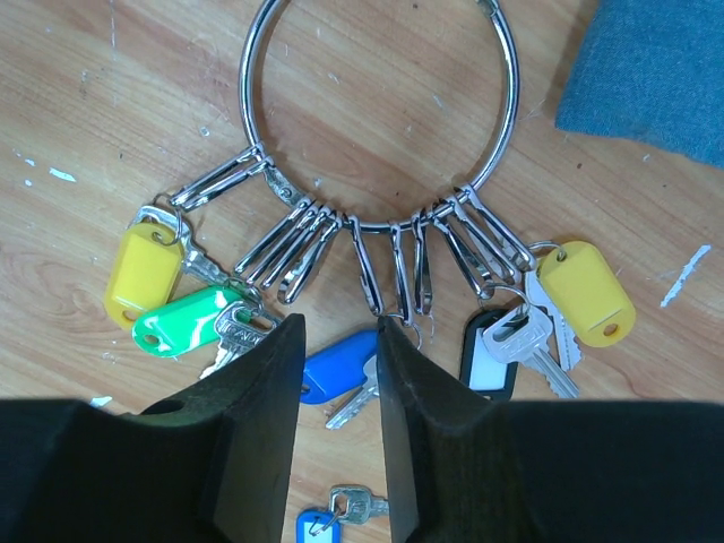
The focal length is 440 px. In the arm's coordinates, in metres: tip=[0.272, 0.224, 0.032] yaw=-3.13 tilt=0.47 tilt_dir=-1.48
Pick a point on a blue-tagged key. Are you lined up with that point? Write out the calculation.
Blue-tagged key: at (333, 370)
Going straight down, the gripper lands at: (343, 302)
Gap right in the picture: about -0.003 m
Gap up in the picture: about -0.028 m
Picture right, in the arm's axes = (cos(yaw), sin(yaw)) = (cos(-3.13), sin(-3.13)) = (-1.000, -0.012)
Picture up, in the arm's axes = (-sin(yaw), cos(yaw)) = (0.012, -1.000)
Move = gap right * picture right + gap up * picture up = -0.003 * (-1.000, -0.012) + (-0.028) * (0.012, -1.000) = (0.003, 0.028) m
Target = tip + move = (0.272, 0.224) + (0.003, 0.028) = (0.275, 0.252) m
Distance to move = sqrt(0.003^2 + 0.028^2) = 0.028 m
Lined up (within 0.02 m)? 0.028 >= 0.02, so no
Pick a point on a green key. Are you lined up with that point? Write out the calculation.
Green key: at (179, 327)
Going straight down, the gripper lands at: (343, 302)
Gap right in the picture: about -0.062 m
Gap up in the picture: about -0.009 m
Picture right, in the arm's axes = (cos(yaw), sin(yaw)) = (cos(-3.13), sin(-3.13)) = (-1.000, -0.012)
Picture up, in the arm's axes = (-sin(yaw), cos(yaw)) = (0.012, -1.000)
Move = gap right * picture right + gap up * picture up = -0.062 * (-1.000, -0.012) + (-0.009) * (0.012, -1.000) = (0.062, 0.010) m
Target = tip + move = (0.272, 0.224) + (0.062, 0.010) = (0.334, 0.234) m
Distance to move = sqrt(0.062^2 + 0.010^2) = 0.063 m
Lined up (within 0.02 m)? 0.063 >= 0.02, so no
